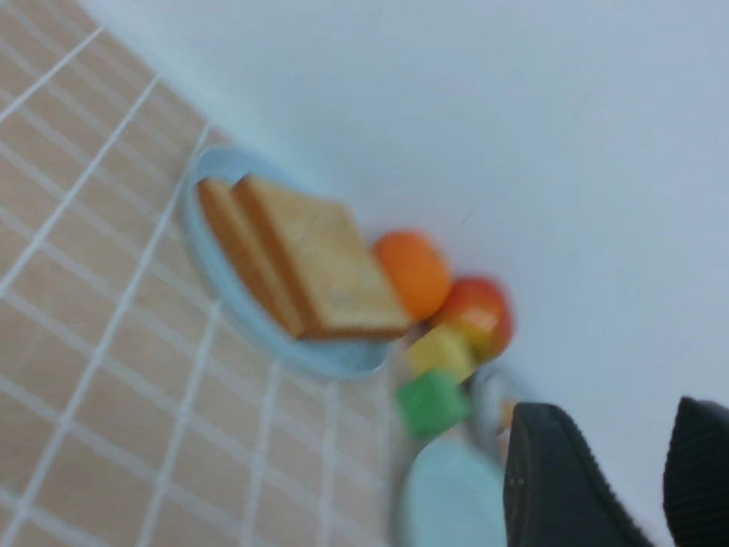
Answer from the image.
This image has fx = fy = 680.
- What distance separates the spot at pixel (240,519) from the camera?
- 32.2 centimeters
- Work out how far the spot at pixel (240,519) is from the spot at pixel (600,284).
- 41.7 centimeters
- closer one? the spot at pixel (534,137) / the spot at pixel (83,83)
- the spot at pixel (83,83)
